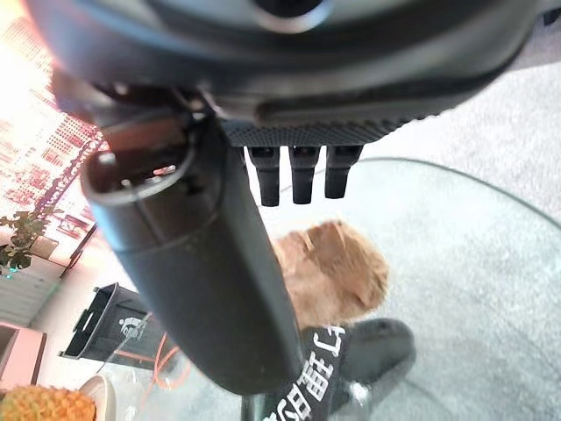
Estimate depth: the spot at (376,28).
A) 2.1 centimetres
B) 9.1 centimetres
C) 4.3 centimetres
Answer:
C
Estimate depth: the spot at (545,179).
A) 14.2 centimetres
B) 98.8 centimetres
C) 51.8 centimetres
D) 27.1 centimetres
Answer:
C
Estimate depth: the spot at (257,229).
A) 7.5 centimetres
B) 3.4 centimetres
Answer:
A
